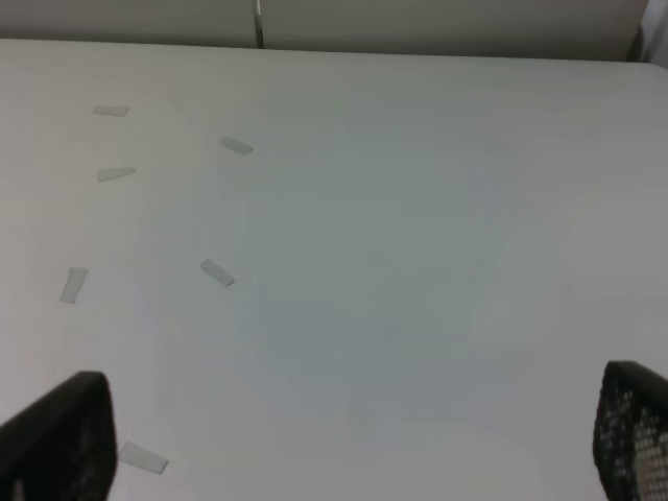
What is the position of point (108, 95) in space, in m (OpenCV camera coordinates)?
(-0.218, -0.155, 0.619)

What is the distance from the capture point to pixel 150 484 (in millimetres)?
357

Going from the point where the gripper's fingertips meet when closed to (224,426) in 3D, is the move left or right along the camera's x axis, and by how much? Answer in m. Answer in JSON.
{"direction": "left", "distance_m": 0.070}

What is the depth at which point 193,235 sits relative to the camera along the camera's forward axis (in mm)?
480

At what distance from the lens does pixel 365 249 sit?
480 millimetres

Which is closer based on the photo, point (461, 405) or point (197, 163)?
point (461, 405)

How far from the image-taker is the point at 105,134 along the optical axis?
1.889 feet

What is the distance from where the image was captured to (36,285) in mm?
450

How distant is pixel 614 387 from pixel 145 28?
700 millimetres

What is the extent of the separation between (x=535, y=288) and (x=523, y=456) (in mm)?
131

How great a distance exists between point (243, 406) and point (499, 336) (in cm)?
17.9

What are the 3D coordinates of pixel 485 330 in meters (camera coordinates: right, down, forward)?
(0.107, 0.053, 0.436)

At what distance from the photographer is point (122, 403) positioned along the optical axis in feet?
1.27

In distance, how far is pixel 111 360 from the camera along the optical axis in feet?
1.36

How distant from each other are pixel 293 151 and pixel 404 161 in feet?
0.33

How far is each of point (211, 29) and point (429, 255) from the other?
1.290 ft

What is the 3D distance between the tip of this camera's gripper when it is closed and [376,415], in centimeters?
28.4

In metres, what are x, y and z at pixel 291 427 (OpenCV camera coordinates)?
(-0.025, 0.106, 0.387)

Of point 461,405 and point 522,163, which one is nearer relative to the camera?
point 461,405

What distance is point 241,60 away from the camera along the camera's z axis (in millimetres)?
667

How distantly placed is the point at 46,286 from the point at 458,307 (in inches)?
11.54

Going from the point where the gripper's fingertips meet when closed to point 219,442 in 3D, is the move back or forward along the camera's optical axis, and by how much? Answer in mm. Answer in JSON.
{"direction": "forward", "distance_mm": 259}

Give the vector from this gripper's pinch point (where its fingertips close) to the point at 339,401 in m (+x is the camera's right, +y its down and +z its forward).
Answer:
(0.000, 0.062, 0.279)

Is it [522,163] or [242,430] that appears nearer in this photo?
[242,430]

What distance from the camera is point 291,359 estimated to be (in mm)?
412
